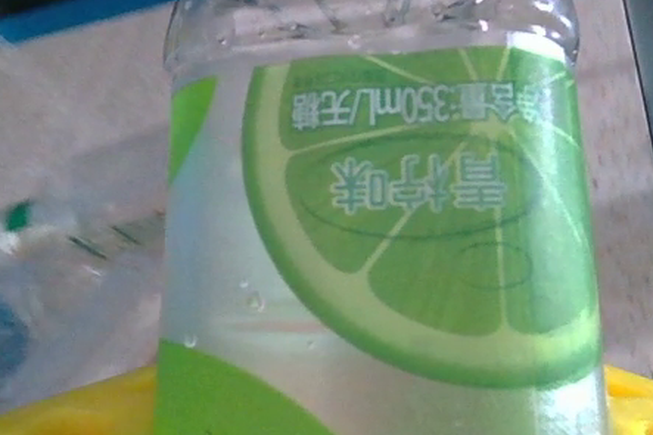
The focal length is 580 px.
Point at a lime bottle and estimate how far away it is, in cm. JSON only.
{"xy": [378, 267], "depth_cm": 6.1}
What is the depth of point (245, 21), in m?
0.070
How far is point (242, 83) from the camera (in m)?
0.068
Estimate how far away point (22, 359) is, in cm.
34.6
